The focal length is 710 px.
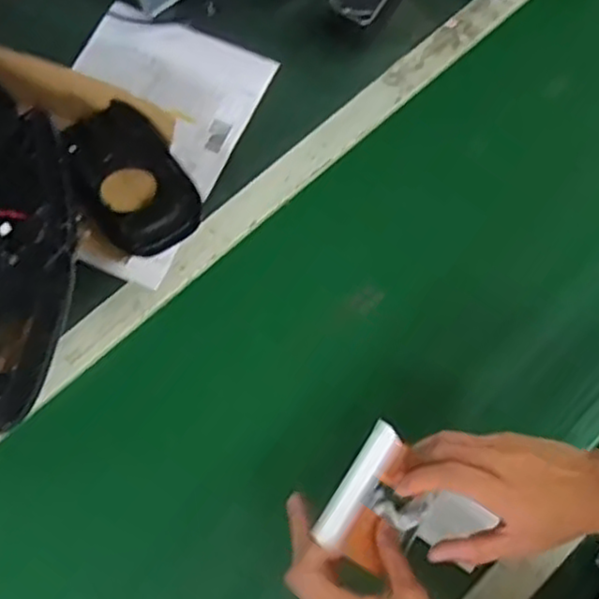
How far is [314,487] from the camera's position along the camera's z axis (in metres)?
0.809

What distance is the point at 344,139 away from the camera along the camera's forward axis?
0.772 metres

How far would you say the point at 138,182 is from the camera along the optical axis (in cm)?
70.9

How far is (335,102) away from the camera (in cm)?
83.4

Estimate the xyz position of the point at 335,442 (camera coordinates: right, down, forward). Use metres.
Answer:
(0.041, 0.164, 0.817)

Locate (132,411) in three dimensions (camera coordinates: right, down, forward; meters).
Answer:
(-0.186, 0.125, 0.812)

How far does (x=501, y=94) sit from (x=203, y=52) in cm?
34.9

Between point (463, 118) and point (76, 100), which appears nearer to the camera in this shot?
point (76, 100)

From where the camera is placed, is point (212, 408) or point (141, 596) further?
point (212, 408)

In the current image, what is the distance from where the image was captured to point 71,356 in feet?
2.304

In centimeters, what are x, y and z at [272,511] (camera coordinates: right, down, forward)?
(-3.0, 23.6, 79.9)

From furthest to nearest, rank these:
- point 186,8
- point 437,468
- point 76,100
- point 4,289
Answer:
point 186,8
point 76,100
point 4,289
point 437,468

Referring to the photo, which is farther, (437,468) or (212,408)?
(212,408)

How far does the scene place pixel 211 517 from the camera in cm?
78.9

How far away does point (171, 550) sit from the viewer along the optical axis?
76.9cm

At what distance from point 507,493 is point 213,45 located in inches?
22.87

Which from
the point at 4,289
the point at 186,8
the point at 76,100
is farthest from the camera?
the point at 186,8

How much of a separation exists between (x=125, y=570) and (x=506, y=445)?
44.7 centimetres

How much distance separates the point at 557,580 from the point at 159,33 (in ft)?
2.264

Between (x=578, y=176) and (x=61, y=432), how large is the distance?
2.150 feet

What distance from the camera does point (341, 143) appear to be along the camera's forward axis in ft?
2.534

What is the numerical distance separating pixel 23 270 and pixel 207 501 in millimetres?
328

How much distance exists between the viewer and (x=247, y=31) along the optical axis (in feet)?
2.674
